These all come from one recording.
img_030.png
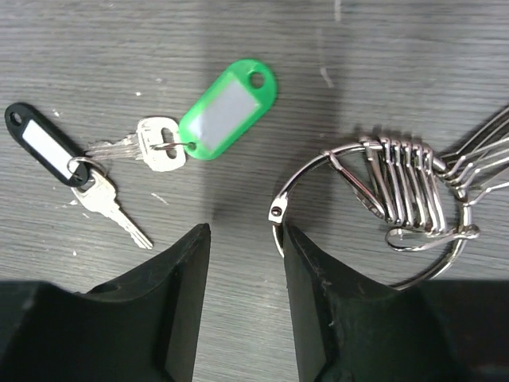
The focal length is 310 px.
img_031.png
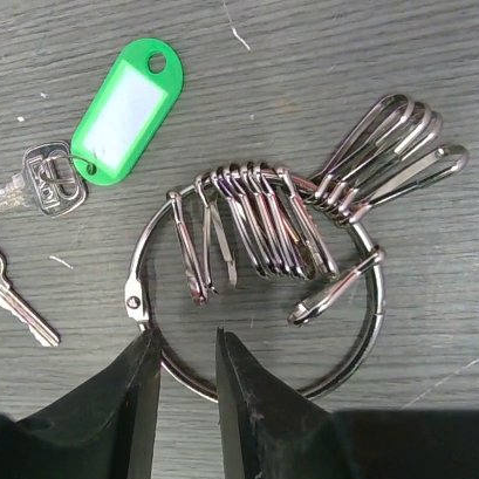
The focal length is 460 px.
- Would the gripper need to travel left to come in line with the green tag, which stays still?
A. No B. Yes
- B
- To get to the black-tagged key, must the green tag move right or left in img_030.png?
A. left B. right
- A
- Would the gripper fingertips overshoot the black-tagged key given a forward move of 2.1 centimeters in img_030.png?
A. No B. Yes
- A
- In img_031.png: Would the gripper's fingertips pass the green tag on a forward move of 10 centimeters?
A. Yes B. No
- A
